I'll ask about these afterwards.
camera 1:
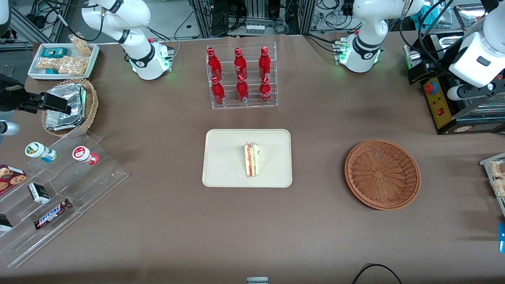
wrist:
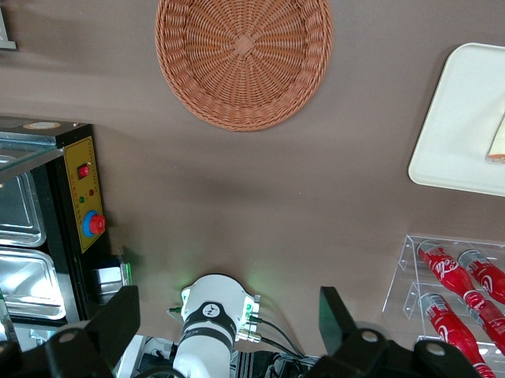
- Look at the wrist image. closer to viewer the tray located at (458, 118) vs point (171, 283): The tray located at (458, 118).
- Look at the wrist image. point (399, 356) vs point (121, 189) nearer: Point (399, 356).
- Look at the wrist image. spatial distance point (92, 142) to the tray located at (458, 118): 73.0 cm.
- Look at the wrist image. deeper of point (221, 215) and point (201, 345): Point (221, 215).
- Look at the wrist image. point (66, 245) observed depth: 60.4 cm.
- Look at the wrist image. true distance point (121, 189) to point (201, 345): 37.5 cm.
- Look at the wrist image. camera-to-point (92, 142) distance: 63.3 cm.
